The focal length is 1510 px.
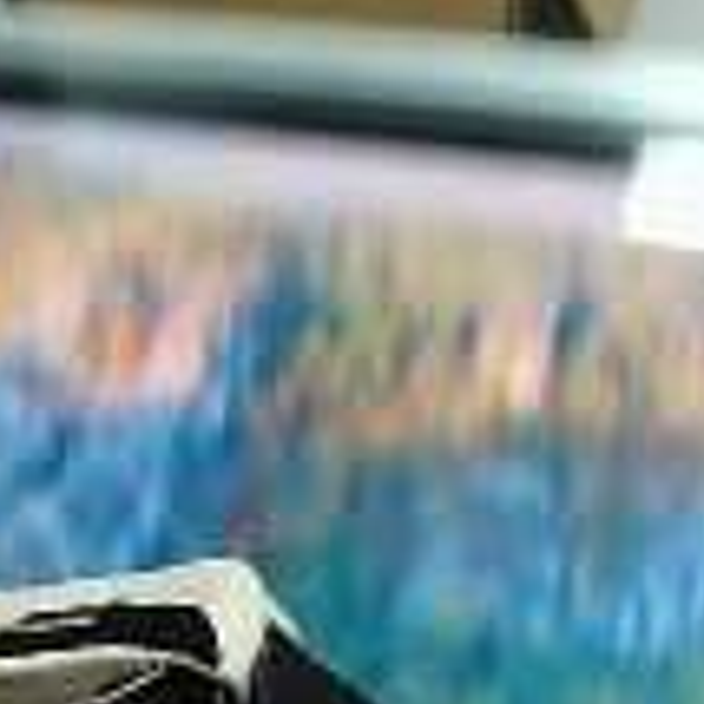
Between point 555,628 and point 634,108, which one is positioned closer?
point 555,628

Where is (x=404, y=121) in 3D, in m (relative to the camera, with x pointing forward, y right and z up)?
(0.941, 0.031, 0.140)

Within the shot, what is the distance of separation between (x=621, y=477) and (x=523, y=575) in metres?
0.074

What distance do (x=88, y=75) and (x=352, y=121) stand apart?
0.584ft

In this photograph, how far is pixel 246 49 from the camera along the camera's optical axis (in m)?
0.956

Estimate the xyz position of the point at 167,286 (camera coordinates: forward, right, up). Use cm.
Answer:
(85.3, -10.4, 3.7)

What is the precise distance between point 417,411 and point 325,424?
0.152 ft

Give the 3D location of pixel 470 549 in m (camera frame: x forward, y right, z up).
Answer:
(0.690, 0.054, -0.090)

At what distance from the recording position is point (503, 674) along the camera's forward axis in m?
0.640

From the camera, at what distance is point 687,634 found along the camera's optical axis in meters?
0.644

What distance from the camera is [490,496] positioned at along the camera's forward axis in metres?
0.712

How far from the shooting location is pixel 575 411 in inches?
29.35

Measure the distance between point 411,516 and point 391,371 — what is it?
0.319 feet

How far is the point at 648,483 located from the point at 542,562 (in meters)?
0.067

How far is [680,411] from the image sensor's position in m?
0.740

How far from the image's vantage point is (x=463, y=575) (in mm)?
680

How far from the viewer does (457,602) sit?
67.0cm

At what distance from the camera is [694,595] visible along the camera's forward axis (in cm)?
66.0

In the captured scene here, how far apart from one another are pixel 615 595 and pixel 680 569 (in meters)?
0.032
